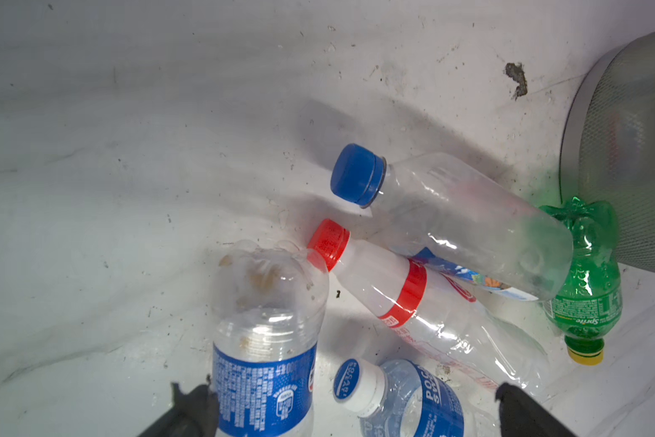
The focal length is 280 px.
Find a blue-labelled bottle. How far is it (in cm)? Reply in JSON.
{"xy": [264, 342], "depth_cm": 13.6}
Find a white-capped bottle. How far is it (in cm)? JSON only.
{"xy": [418, 421], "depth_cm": 18.6}
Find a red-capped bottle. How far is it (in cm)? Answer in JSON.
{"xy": [400, 294], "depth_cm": 18.1}
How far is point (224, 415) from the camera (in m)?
0.141
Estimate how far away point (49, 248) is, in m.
0.143
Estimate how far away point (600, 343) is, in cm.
27.7
